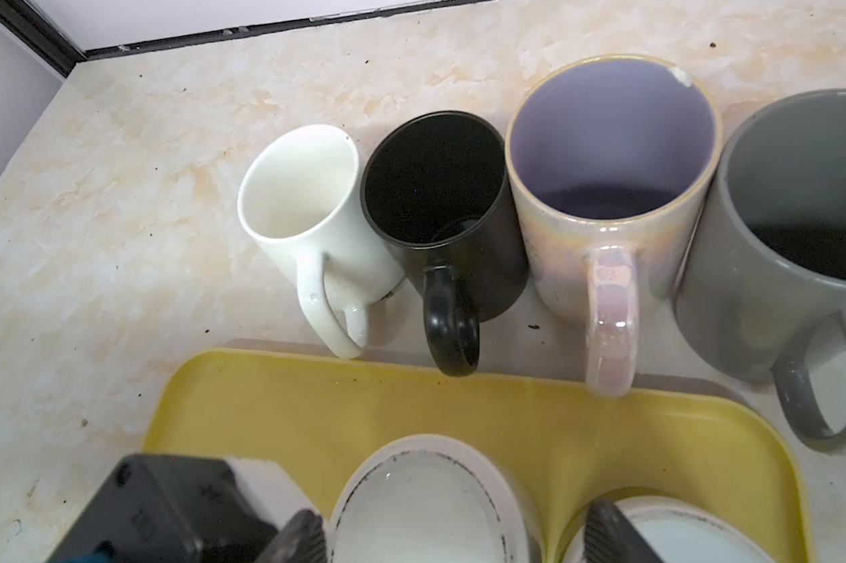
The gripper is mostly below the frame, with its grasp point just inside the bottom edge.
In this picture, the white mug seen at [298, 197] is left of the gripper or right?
left
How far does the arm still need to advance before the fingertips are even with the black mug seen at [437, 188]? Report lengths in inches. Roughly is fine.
approximately 9 inches
